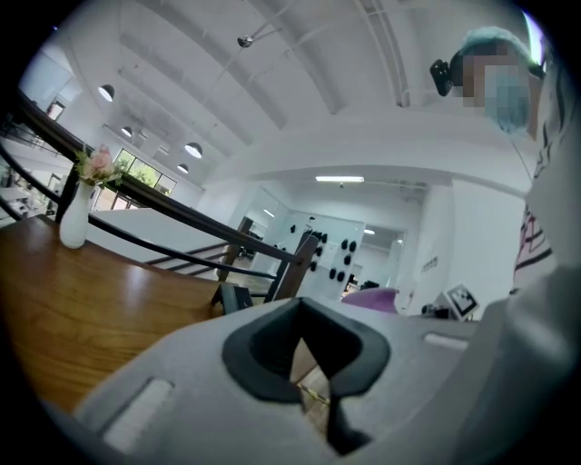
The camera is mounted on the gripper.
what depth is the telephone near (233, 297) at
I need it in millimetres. 496 mm.
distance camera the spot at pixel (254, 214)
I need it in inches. 163.8 in.
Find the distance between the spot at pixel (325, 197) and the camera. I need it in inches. 165.3 in.
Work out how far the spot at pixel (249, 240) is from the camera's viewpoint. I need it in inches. 35.3 in.
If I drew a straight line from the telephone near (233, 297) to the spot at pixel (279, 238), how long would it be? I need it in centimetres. 404.1 cm.
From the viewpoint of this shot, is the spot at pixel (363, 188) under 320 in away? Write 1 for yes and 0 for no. 1
